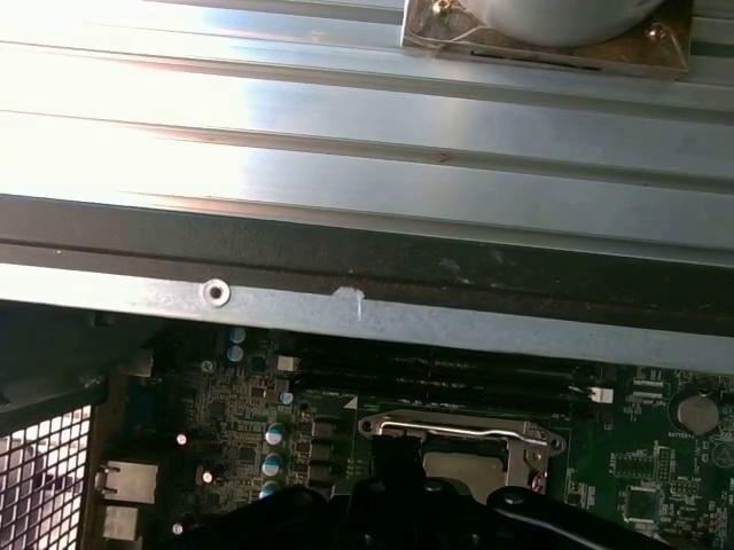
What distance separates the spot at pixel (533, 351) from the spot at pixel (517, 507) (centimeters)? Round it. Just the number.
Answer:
5
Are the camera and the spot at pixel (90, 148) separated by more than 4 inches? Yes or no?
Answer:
yes
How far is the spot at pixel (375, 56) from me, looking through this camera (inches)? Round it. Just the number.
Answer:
10
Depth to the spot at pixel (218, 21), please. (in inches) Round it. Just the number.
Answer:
10
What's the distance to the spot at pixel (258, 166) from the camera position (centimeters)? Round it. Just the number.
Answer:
26
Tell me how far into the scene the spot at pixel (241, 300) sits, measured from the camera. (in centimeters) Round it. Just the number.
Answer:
8
